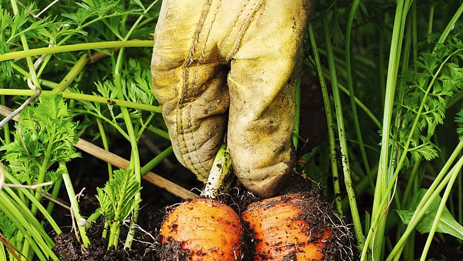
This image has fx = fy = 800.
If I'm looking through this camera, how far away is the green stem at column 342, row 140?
That's 16.6in.
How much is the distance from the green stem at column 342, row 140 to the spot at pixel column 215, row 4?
Roughly 3.9in in a straight line.
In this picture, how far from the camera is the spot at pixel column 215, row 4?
15.1in.
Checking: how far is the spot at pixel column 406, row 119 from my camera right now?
It's roughly 15.8in from the lens.
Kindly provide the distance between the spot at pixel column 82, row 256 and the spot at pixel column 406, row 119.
I get 6.9in.
